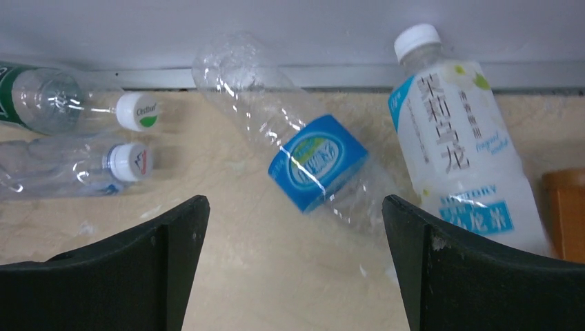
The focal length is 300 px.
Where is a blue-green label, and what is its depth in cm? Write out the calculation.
Pixel: (319, 158)
Edge pixels: (284, 191), (349, 133)
Size in the image = √((349 − 284)² + (191 − 133)²) = 87 px
Actual size ≈ 5.6 cm
Depth = focal length × actual size / size in the image = 300 × 5.6 / 87 = 19.3 cm
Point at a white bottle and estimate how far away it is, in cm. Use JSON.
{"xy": [463, 162], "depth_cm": 16.7}
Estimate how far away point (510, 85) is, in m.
0.23
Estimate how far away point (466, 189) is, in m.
0.17
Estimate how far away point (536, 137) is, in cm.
21.5
